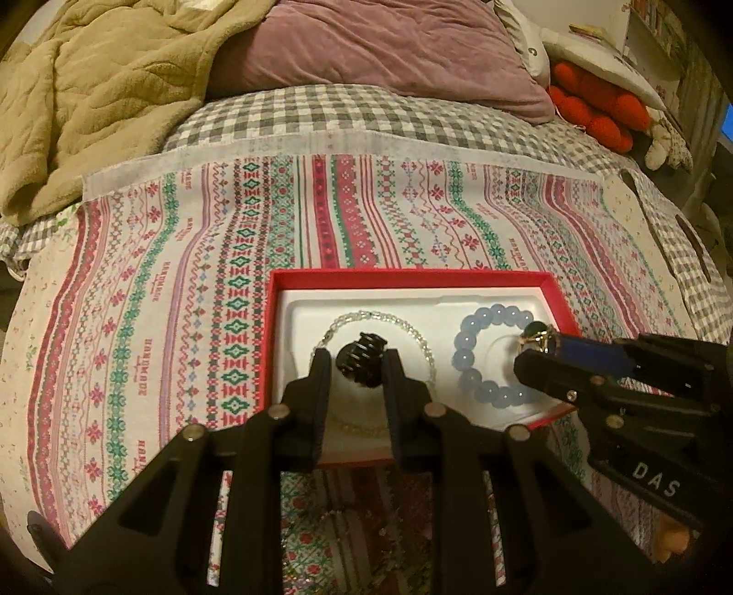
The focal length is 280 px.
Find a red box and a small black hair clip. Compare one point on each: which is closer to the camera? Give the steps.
Red box: at (412, 277), depth ≈ 14.8 cm
Small black hair clip: at (362, 359), depth ≈ 11.9 cm
Depths: 11.9 < 14.8
Answer: small black hair clip
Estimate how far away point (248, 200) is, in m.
0.26
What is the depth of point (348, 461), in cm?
9.3
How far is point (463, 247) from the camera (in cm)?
23.1
